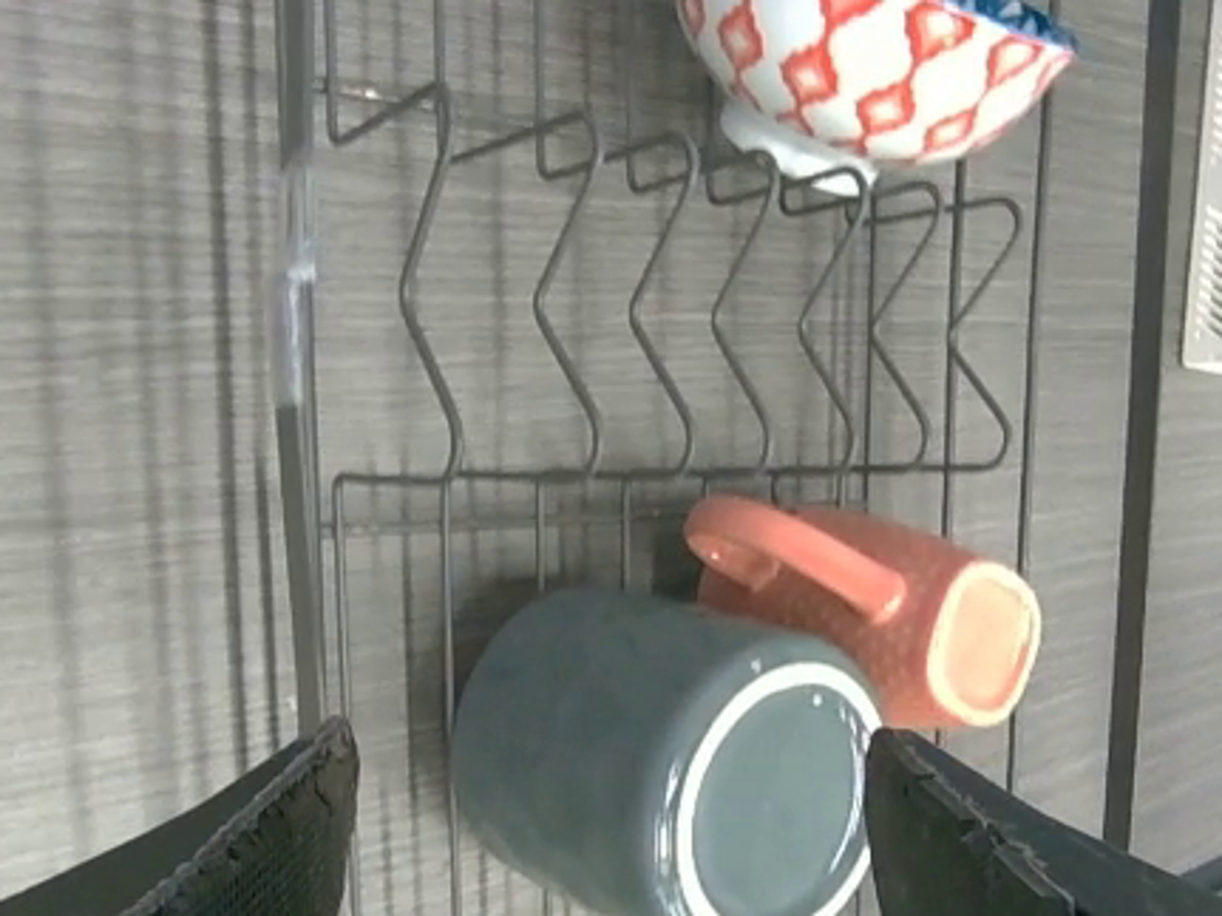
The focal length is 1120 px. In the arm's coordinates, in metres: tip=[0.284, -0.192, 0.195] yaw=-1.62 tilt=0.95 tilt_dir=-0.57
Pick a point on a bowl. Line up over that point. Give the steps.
Bowl: pixel (860, 49)
Going straight down, the gripper lands at: (241, 623)
Offset right in the image ≈ 0.116 m
Offset up in the image ≈ 0.138 m
Image right, in the arm's axes = (cos(yaw), sin(yaw)) = (cos(-1.62), sin(-1.62)) = (-0.049, -0.999)
Image up, in the arm's axes = (-sin(yaw), cos(yaw)) = (0.999, -0.049)
Move = offset right * image right + offset up * image up = 0.116 * (-0.049, -0.999) + 0.138 * (0.999, -0.049) = (0.132, -0.123) m
Target = tip + move = (0.284, -0.192) + (0.132, -0.123) = (0.416, -0.315) m
Distance to move = sqrt(0.132^2 + (-0.123)^2) = 0.180 m
Already lined up (within 0.02 m)? 0.180 >= 0.02, so no
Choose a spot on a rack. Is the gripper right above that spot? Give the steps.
Rack: pixel (571, 316)
Going straight down, the gripper lands at: (241, 623)
Offset right in the image ≈ 0.101 m
Offset up in the image ≈ 0.088 m
Image right, in the arm's axes = (cos(yaw), sin(yaw)) = (cos(-1.62), sin(-1.62)) = (-0.049, -0.999)
Image up, in the arm's axes = (-sin(yaw), cos(yaw)) = (0.999, -0.049)
Move = offset right * image right + offset up * image up = 0.101 * (-0.049, -0.999) + 0.088 * (0.999, -0.049) = (0.083, -0.105) m
Target = tip + move = (0.284, -0.192) + (0.083, -0.105) = (0.367, -0.297) m
Distance to move = sqrt(0.083^2 + (-0.105)^2) = 0.134 m
Lined up (within 0.02 m)? 0.134 >= 0.02, so no
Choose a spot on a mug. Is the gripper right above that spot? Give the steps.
Mug: pixel (653, 755)
Going straight down, the gripper lands at: (241, 623)
Offset right in the image ≈ 0.058 m
Offset up in the image ≈ -0.023 m
Image right, in the arm's axes = (cos(yaw), sin(yaw)) = (cos(-1.62), sin(-1.62)) = (-0.049, -0.999)
Image up, in the arm's axes = (-sin(yaw), cos(yaw)) = (0.999, -0.049)
Move = offset right * image right + offset up * image up = 0.058 * (-0.049, -0.999) + (-0.023) * (0.999, -0.049) = (-0.026, -0.057) m
Target = tip + move = (0.284, -0.192) + (-0.026, -0.057) = (0.258, -0.249) m
Distance to move = sqrt((-0.026)^2 + (-0.057)^2) = 0.063 m
Lined up (within 0.02 m)? 0.063 >= 0.02, so no
